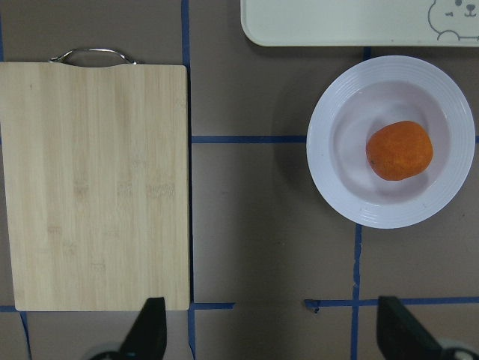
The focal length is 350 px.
Laterally, the plate at column 386, row 90 lies away from the gripper tips by 17.3 centimeters right.
Relative to where the gripper currently aims, the fruit at column 400, row 151 lies 17.3 centimeters right and 6.4 centimeters up.
Seen from the hand camera, aiming at the plate at column 386, row 90 calls for a shift up.
